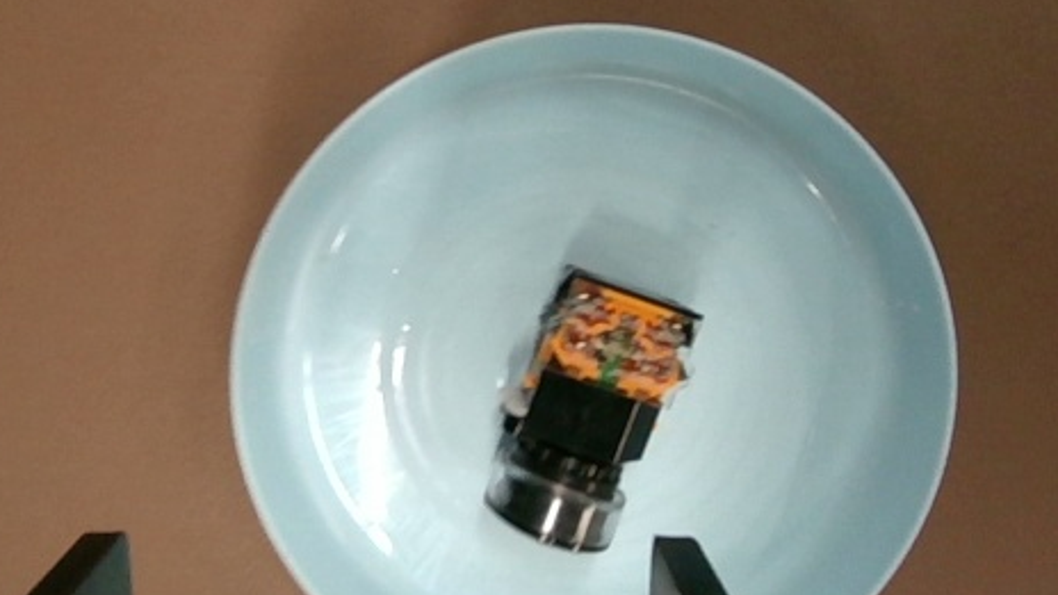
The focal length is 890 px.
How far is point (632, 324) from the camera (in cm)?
21.5
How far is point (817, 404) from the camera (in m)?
0.238
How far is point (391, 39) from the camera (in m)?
0.238
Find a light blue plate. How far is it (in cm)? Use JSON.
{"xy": [650, 160], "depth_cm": 23.2}
